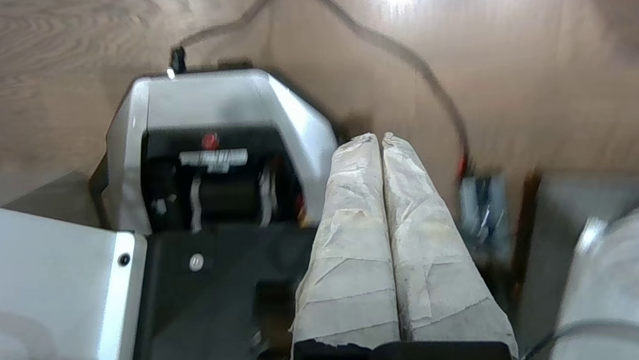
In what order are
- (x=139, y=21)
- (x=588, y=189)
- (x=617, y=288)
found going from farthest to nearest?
1. (x=139, y=21)
2. (x=588, y=189)
3. (x=617, y=288)

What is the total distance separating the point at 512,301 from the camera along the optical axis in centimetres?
97.8

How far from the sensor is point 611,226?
2.026ft

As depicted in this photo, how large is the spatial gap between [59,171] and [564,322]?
1.227 m

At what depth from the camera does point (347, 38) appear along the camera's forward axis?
0.883 m

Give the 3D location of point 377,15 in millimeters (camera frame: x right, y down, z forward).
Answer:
(125, -355, 856)

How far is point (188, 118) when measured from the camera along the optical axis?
0.744 metres

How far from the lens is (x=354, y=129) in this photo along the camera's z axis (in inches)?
37.87

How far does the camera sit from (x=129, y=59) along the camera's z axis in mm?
977

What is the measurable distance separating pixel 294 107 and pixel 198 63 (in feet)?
1.242

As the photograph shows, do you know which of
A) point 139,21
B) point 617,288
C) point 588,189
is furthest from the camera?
point 139,21

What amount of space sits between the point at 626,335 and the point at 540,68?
0.546 metres

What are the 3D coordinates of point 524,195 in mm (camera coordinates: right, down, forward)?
(498, 37, 947)

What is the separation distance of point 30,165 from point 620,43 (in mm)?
1473

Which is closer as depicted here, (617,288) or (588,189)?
(617,288)

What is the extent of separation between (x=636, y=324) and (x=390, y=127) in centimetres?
59.0

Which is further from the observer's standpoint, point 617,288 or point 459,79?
point 459,79

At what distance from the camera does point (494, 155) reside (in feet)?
3.042

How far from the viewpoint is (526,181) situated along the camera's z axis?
3.077 feet

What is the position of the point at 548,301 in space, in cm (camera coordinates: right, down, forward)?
(43.9, 23.4, 74.7)

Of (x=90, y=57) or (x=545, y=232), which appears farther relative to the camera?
(x=90, y=57)

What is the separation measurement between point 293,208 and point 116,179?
35.1cm

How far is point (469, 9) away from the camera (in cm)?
82.3
